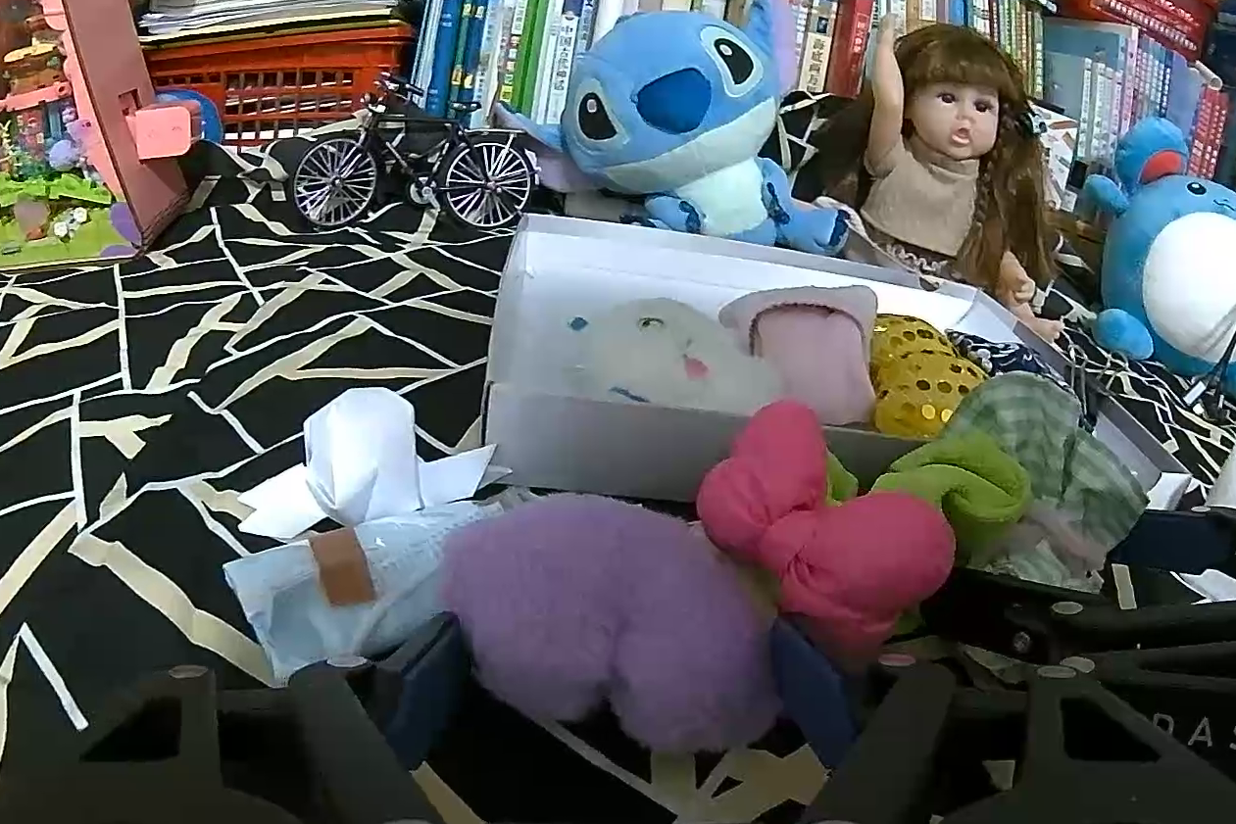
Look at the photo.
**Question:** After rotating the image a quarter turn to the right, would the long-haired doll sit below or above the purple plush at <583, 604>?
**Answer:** below

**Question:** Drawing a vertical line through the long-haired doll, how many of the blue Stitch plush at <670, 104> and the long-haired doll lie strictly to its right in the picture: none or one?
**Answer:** none

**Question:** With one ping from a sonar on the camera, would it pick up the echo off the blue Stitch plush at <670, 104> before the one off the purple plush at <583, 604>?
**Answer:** no

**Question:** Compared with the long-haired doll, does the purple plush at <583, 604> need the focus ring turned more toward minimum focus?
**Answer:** yes

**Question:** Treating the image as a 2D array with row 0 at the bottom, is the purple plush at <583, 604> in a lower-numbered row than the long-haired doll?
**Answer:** yes

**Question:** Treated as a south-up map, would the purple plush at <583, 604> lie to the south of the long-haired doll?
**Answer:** no

